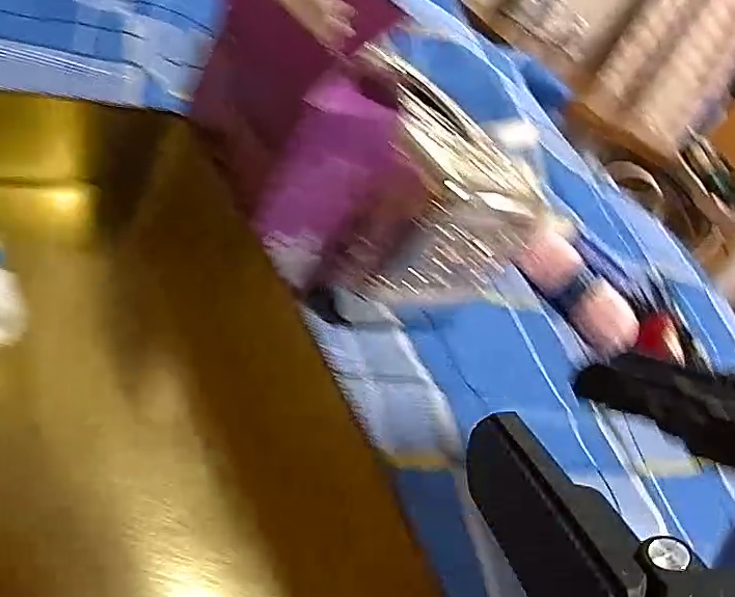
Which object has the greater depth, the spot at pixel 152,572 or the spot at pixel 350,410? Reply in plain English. That would be the spot at pixel 350,410.
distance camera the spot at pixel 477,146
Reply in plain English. It's 14.1 in away.
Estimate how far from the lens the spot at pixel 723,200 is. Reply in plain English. Maybe 73.4 in.
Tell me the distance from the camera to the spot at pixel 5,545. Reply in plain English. 6.9 in from the camera.
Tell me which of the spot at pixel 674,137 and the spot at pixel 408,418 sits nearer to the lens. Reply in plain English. The spot at pixel 408,418, it seems.
